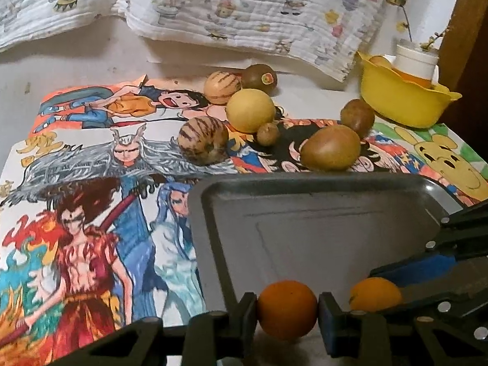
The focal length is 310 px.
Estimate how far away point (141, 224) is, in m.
0.216
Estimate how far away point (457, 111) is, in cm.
60.9
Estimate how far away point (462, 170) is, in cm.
47.2
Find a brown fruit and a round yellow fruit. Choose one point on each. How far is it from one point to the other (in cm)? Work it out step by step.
Brown fruit: pixel (333, 148), depth ≈ 31.4 cm
Round yellow fruit: pixel (248, 109), depth ≈ 33.9 cm
Difference across the image ≈ 11.0 cm
Depth difference = 33.9 - 31.4 = 2.5 cm
Straight-line distance = √(difference across the image² + depth difference²) = √(11.0² + 2.5²) = 11.3 cm
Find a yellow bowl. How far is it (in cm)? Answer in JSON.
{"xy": [402, 101], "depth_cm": 48.8}
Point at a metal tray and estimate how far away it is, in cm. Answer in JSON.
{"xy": [317, 229], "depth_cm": 26.4}
